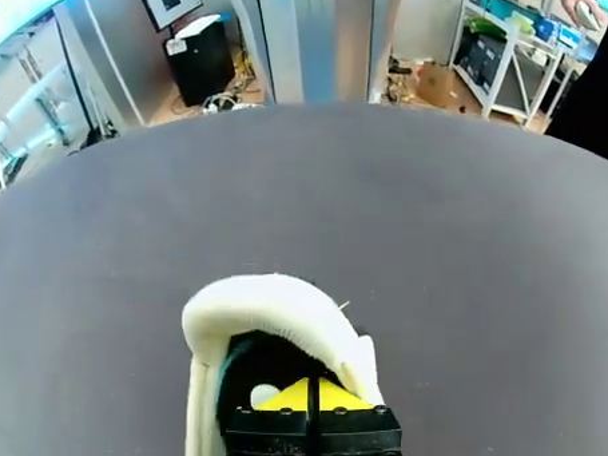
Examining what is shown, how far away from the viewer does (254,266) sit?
0.686 ft

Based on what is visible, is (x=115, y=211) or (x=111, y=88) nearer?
(x=115, y=211)

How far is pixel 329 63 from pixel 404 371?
1.885 ft

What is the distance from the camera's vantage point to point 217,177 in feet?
0.874

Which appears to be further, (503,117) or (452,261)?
(503,117)

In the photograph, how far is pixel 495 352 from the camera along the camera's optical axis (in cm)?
15.5

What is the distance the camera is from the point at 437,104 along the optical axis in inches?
62.58

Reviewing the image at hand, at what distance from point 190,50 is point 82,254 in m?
1.733

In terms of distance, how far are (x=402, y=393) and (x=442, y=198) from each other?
16.9cm

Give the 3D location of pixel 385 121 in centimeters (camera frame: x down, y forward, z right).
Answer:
(-12.5, 29.9, 9.1)

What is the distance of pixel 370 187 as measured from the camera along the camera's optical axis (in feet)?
0.798

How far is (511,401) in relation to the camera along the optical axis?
13.2 cm

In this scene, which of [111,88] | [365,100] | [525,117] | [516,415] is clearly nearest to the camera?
[516,415]

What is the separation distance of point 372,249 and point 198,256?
0.453 feet

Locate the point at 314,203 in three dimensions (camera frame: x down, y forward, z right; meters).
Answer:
(-0.020, 0.238, 0.009)

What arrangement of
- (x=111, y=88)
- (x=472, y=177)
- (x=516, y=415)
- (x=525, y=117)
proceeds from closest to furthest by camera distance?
1. (x=516, y=415)
2. (x=472, y=177)
3. (x=111, y=88)
4. (x=525, y=117)

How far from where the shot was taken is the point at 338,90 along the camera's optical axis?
58.5 cm

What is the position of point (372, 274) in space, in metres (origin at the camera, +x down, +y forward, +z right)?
(0.033, 0.198, 0.049)

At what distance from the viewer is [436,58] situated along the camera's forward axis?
188.7 centimetres

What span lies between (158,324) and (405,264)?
19.5 centimetres

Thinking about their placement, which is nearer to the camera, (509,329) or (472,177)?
(509,329)

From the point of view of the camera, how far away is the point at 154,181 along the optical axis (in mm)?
277

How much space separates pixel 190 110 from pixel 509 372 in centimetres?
212.9
